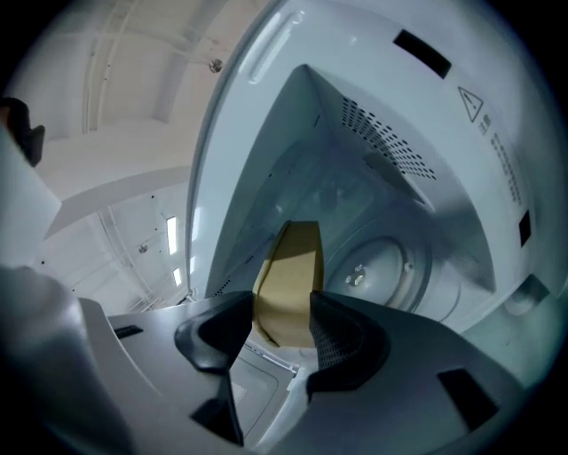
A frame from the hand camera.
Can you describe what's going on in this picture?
A gripper with black fingers holds a tan, box-like object in front of the open cavity of what looks like a microwave, with a white ceiling and lights in the background.
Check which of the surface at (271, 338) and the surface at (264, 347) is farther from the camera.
surface at (264, 347)
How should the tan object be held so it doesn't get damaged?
Grip its sides gently without squeezing.
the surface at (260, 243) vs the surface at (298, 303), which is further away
surface at (260, 243)
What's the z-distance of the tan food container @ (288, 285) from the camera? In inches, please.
3.7
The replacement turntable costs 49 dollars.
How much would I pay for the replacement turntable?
49 dollars
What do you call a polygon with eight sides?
An octagon
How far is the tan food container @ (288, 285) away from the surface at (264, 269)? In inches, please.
0.9
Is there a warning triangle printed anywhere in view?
Yes, there is a triangular warning symbol on the white surface at the upper right.
